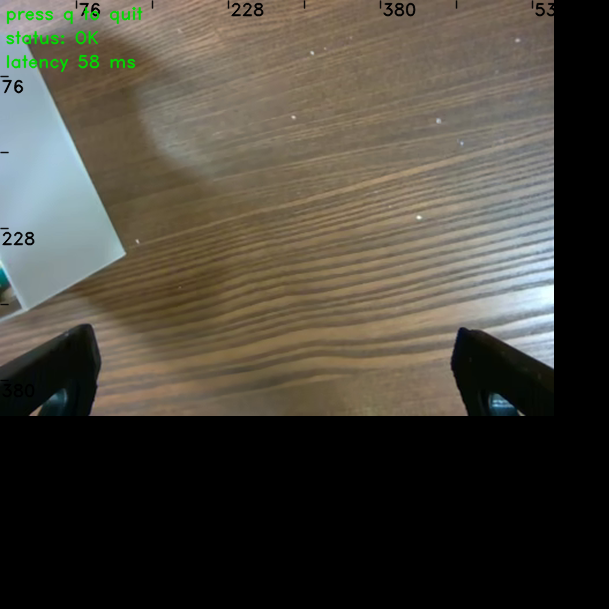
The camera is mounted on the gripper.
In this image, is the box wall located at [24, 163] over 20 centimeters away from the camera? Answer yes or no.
Yes
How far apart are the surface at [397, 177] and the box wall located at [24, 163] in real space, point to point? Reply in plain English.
It's about 25.8 centimeters.
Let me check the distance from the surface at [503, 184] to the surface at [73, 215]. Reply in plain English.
Around 31.2 centimeters, point to point.
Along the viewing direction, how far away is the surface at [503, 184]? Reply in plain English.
It's roughly 25.2 centimeters from the lens.
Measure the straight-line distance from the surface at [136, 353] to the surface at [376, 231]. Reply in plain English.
Around 23.2 centimeters.
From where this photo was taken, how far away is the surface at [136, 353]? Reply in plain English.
Roughly 33.0 centimeters from the viewpoint.
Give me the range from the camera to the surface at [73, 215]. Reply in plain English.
28.4 centimeters or so.
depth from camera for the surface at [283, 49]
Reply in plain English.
26.0 centimeters, roughly.
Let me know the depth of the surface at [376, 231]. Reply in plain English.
27.4 centimeters, roughly.
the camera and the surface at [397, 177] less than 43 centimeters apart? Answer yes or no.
Yes
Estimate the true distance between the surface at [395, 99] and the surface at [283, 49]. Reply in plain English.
I get 8.5 centimeters.
